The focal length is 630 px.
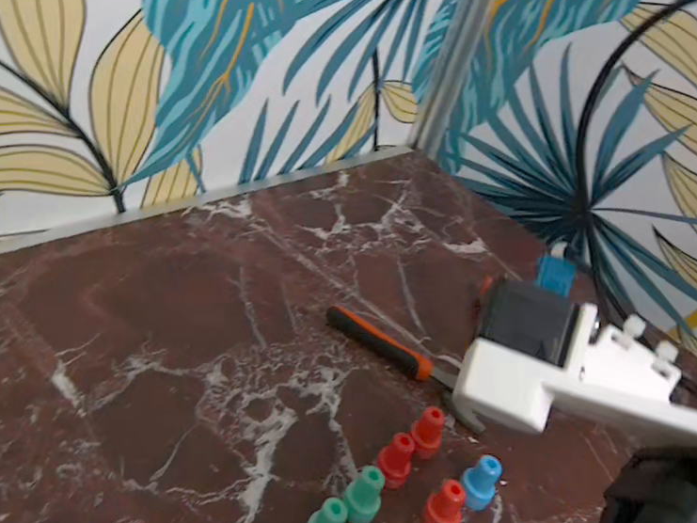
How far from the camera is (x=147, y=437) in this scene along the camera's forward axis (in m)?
0.477

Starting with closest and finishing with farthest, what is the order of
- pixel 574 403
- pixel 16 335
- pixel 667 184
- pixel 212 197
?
pixel 574 403, pixel 16 335, pixel 212 197, pixel 667 184

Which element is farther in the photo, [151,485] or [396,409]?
[396,409]

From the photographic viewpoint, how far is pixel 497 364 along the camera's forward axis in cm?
23.7

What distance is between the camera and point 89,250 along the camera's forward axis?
602mm

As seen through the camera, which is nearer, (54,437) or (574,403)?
(574,403)

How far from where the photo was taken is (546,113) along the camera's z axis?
91.6 centimetres

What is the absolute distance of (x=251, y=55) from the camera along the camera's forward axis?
27.52 inches

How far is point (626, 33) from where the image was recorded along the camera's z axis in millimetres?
815

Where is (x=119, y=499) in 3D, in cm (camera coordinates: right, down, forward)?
(-15.9, 15.2, 43.6)

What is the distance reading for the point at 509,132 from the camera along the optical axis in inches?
37.91

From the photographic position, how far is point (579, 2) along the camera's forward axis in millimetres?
842

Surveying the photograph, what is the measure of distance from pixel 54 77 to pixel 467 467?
485mm

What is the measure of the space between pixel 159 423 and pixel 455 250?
0.448 metres

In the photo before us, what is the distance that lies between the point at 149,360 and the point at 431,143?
654 millimetres

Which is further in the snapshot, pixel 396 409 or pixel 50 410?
pixel 396 409

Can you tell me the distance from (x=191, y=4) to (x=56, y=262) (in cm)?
27.2

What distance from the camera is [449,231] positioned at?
841 mm

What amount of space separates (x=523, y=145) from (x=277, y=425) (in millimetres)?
600

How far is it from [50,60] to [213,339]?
10.92 inches

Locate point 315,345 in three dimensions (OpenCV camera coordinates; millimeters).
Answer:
(-34, 73, 610)

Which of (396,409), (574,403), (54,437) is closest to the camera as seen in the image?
(574,403)

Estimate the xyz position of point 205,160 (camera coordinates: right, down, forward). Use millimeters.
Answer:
(-174, -115, 742)
